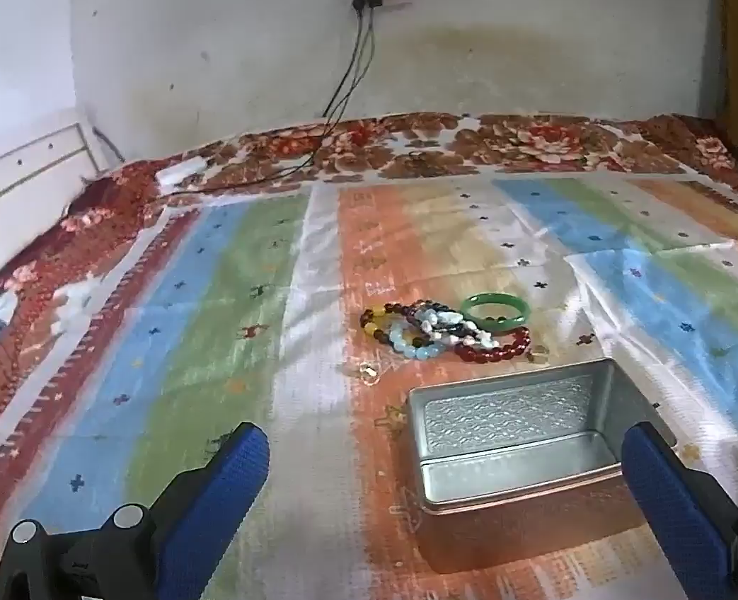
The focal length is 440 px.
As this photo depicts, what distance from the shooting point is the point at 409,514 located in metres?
0.25

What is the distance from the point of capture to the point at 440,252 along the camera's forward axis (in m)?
0.59

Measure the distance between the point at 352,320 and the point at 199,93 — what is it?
1028 mm

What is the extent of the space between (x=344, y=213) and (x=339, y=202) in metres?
0.07

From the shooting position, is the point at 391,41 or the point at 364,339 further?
the point at 391,41

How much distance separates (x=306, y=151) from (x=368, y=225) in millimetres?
508

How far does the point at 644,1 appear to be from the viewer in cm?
93.3

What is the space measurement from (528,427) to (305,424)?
17.0 centimetres

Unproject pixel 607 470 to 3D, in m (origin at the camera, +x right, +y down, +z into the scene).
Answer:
(0.115, 0.086, 0.180)

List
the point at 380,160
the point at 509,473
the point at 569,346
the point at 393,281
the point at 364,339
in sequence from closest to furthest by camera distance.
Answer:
the point at 509,473 < the point at 569,346 < the point at 364,339 < the point at 393,281 < the point at 380,160

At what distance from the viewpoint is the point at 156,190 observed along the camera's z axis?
3.286ft

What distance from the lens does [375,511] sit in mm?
256

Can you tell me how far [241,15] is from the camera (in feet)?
3.29

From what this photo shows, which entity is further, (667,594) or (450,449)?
(450,449)

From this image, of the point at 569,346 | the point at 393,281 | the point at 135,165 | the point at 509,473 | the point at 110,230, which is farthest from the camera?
the point at 135,165

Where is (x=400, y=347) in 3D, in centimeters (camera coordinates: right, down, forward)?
(3.0, 4.4, 40.6)

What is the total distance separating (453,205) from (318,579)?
652mm

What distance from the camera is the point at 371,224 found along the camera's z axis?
0.69 m

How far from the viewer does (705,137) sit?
3.129 feet

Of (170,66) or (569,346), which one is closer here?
(569,346)

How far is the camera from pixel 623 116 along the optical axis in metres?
1.13

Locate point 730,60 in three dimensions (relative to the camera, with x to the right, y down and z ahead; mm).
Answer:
(1022, -736, 800)

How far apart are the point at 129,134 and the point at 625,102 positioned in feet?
5.17
